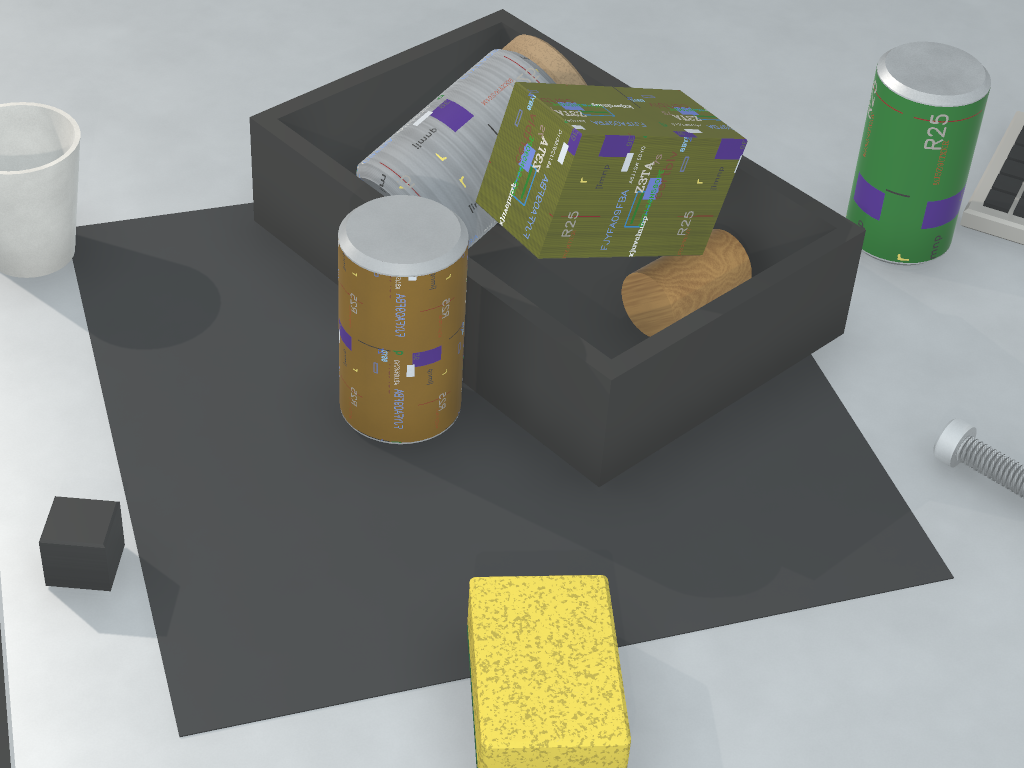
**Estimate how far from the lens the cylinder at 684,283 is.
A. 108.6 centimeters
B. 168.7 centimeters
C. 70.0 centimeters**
A.

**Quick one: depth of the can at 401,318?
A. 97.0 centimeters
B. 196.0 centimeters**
A.

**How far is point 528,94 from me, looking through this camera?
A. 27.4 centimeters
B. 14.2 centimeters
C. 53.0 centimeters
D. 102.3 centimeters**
D.

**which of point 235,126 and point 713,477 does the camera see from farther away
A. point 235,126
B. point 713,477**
A.

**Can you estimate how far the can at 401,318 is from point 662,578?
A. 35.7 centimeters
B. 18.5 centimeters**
B.

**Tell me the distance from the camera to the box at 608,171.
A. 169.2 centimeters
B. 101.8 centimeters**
B.

